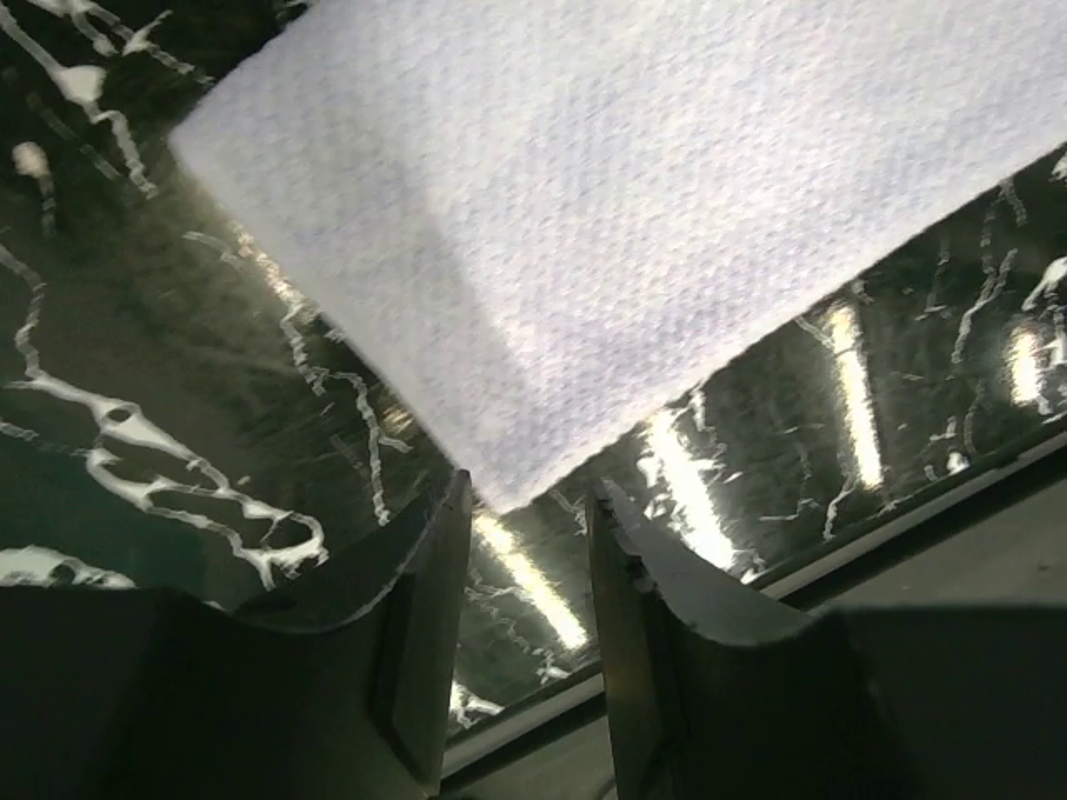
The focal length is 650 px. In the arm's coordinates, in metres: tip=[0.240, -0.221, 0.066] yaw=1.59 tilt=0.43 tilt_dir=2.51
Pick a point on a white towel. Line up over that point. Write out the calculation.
White towel: at (551, 207)
Spot straight below the gripper: (494, 412)
Error right in the picture: about 0.015 m
Error up in the picture: about 0.055 m
Picture right, in the arm's axes = (cos(yaw), sin(yaw)) = (cos(1.59), sin(1.59)) = (-0.019, 1.000)
Picture up, in the arm's axes = (-sin(yaw), cos(yaw)) = (-1.000, -0.019)
Move = error right * picture right + error up * picture up = 0.015 * (-0.019, 1.000) + 0.055 * (-1.000, -0.019) = (-0.055, 0.014) m
Target = tip + move = (0.240, -0.221) + (-0.055, 0.014) = (0.185, -0.207) m
Distance to move = sqrt((-0.055)^2 + 0.014^2) = 0.057 m
Lined up already (within 0.02 m)? 0.057 >= 0.02, so no
